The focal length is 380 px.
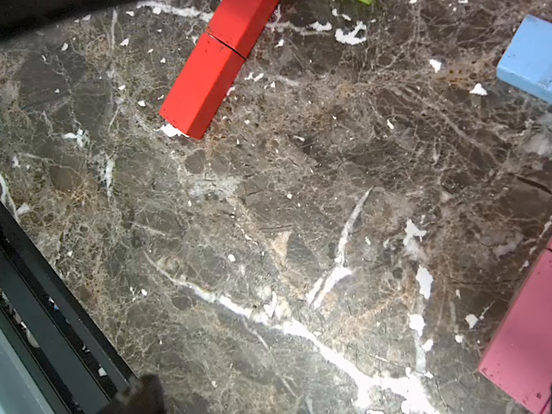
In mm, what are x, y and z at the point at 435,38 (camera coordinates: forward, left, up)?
(198, -91, 89)

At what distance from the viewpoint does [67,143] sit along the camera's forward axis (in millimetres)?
345

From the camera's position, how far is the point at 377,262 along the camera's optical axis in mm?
206

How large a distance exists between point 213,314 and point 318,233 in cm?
8.4

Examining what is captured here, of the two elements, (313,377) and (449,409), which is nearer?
(449,409)

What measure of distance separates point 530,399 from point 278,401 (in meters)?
0.132

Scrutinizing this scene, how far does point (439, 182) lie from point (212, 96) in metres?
0.156

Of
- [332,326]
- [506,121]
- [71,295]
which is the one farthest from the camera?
[71,295]

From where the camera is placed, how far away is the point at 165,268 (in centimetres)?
28.1

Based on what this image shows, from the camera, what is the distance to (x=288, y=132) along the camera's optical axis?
0.242 m

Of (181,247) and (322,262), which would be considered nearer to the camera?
(322,262)

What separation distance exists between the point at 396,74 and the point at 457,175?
0.066 meters

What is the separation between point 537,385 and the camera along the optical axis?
0.151 meters

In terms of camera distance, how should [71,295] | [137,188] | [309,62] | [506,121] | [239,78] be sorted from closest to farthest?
[506,121] < [309,62] < [239,78] < [137,188] < [71,295]

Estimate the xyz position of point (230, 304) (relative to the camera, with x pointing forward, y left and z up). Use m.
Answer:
(0.252, 0.024, -0.055)

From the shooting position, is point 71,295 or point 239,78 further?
point 71,295

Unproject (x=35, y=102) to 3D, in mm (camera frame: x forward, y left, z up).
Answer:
(372, 199, 86)

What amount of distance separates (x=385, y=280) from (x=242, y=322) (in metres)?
0.093

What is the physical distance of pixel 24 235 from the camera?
360mm

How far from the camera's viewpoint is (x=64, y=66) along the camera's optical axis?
0.358 meters

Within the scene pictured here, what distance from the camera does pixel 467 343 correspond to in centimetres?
17.9

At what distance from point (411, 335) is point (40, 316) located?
0.281 metres

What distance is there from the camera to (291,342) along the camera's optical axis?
22.8 cm
